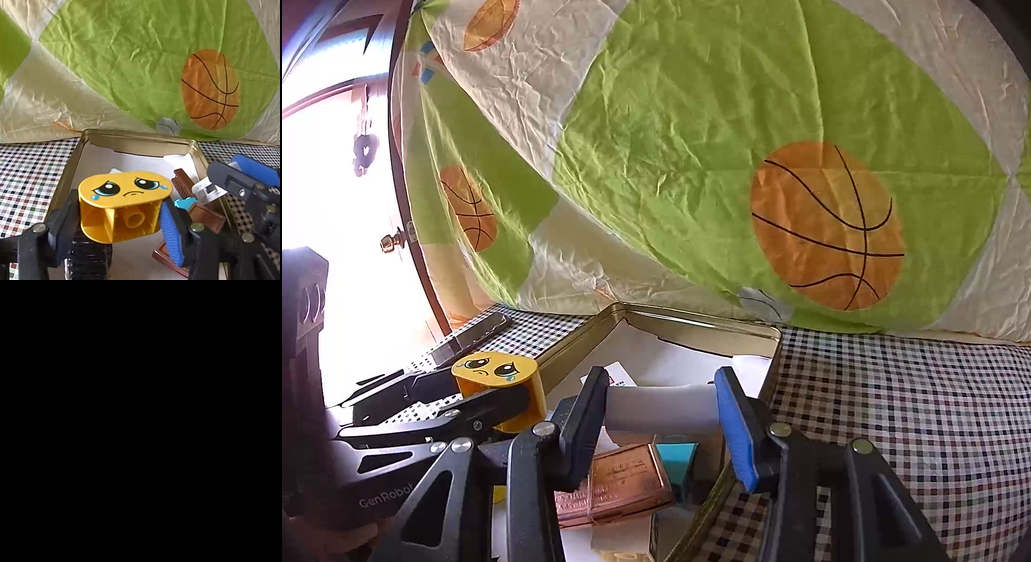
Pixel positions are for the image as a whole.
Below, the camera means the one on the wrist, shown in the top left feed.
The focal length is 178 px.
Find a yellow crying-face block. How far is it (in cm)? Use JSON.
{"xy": [124, 205], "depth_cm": 9.4}
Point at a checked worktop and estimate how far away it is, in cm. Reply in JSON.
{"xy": [1, 182], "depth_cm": 23.8}
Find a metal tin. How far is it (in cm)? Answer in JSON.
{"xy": [140, 140], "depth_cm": 30.9}
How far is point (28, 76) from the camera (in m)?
0.265
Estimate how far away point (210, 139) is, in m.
0.381
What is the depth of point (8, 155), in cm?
29.6
